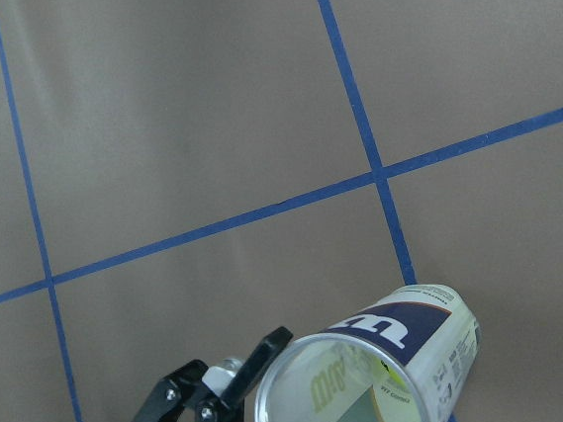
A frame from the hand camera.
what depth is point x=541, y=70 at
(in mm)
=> ~338 millimeters
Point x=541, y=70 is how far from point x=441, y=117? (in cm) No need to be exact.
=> ~8 centimeters
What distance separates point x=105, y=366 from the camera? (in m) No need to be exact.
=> ~0.50 meters
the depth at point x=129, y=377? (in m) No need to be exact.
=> ~0.49 meters
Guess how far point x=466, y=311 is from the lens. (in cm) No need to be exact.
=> ~33 centimeters
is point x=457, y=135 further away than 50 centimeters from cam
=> no
